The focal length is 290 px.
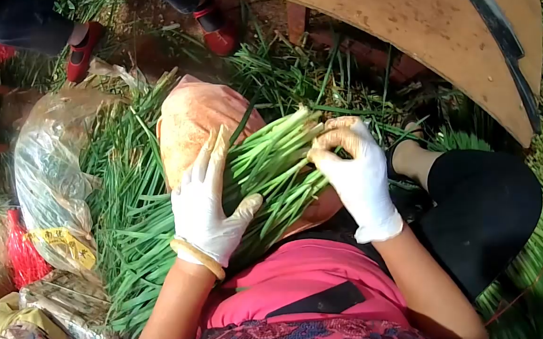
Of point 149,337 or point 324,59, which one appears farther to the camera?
point 324,59

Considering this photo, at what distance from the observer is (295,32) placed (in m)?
0.675

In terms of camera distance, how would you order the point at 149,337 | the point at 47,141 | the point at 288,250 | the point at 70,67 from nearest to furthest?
the point at 149,337, the point at 288,250, the point at 47,141, the point at 70,67

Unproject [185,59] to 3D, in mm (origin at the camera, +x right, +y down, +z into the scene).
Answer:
(-244, -339, 801)

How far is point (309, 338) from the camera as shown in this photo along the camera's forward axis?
7.73 inches

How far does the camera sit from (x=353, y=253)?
35.1cm

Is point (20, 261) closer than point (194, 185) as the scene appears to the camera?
No

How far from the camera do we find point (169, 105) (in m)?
0.403

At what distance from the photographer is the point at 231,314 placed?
29.5 centimetres

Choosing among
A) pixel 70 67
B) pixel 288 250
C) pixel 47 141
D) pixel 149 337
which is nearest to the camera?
pixel 149 337

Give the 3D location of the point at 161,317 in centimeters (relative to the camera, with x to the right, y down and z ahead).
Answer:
(-12.5, 17.1, 28.6)

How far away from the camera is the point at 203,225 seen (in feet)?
1.015

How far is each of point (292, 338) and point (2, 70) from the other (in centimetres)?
148.5

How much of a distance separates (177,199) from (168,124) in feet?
0.391

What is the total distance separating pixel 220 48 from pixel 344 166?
1.979ft

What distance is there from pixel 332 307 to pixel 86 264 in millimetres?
759

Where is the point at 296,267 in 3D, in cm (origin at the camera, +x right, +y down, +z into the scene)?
(3.1, 11.3, 32.5)

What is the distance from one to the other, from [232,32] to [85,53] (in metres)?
0.509

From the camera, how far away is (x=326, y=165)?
1.025 ft

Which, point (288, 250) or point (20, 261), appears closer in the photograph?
point (288, 250)

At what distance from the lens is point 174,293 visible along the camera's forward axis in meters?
0.296

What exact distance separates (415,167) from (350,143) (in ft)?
1.183

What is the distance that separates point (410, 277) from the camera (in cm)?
28.5
